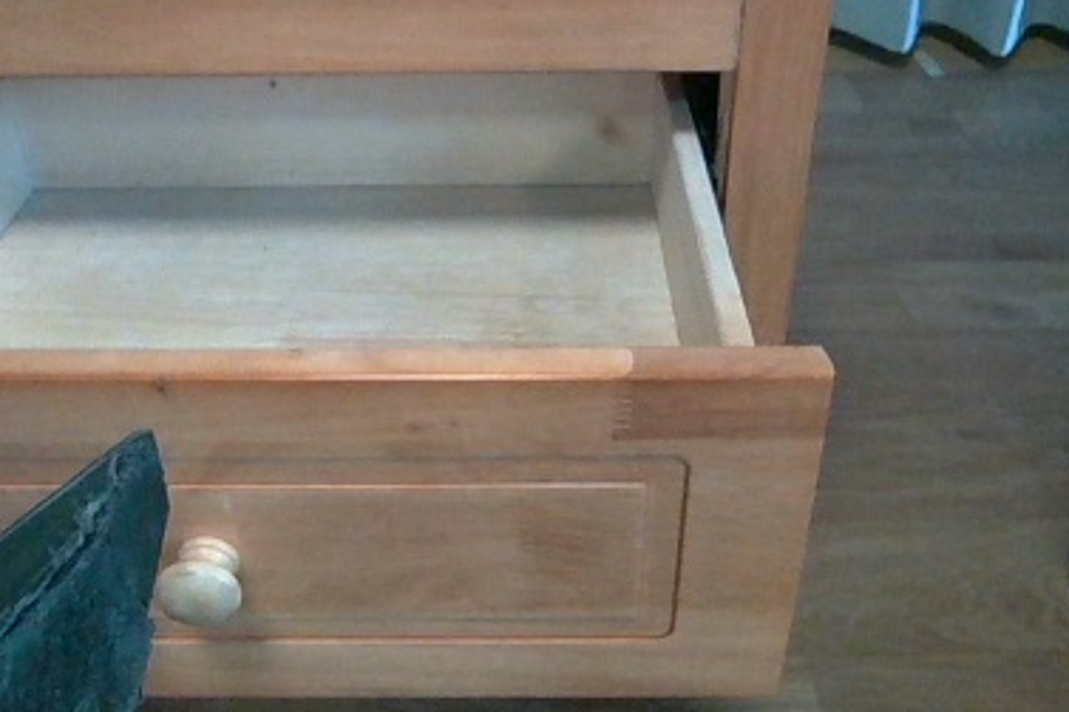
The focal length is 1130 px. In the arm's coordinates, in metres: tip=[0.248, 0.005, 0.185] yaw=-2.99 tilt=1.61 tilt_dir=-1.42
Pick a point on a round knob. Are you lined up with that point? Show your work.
Round knob: at (202, 591)
Where the gripper would land, going straight down: below the picture
Gap right in the picture: about -0.105 m
Gap up in the picture: about 0.160 m
Picture right, in the arm's axes = (cos(yaw), sin(yaw)) = (cos(-2.99), sin(-2.99)) = (-0.989, -0.151)
Picture up, in the arm's axes = (-sin(yaw), cos(yaw)) = (0.151, -0.989)
Move = gap right * picture right + gap up * picture up = -0.105 * (-0.989, -0.151) + 0.160 * (0.151, -0.989) = (0.128, -0.142) m
Goal = tip + move = (0.248, 0.005) + (0.128, -0.142) = (0.376, -0.137) m
Length of the move = sqrt(0.128^2 + (-0.142)^2) = 0.191 m
Lined up (within 0.02 m)? 0.191 >= 0.02, so no
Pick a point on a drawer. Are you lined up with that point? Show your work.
Drawer: at (415, 319)
Where the gripper would land, going straight down: below the picture
Gap right in the picture: about -0.061 m
Gap up in the picture: about 0.345 m
Picture right, in the arm's axes = (cos(yaw), sin(yaw)) = (cos(-2.99), sin(-2.99)) = (-0.989, -0.151)
Picture up, in the arm's axes = (-sin(yaw), cos(yaw)) = (0.151, -0.989)
Move = gap right * picture right + gap up * picture up = -0.061 * (-0.989, -0.151) + 0.345 * (0.151, -0.989) = (0.112, -0.332) m
Goal = tip + move = (0.248, 0.005) + (0.112, -0.332) = (0.360, -0.327) m
Length of the move = sqrt(0.112^2 + (-0.332)^2) = 0.350 m
Lined up (within 0.02 m)? 0.350 >= 0.02, so no
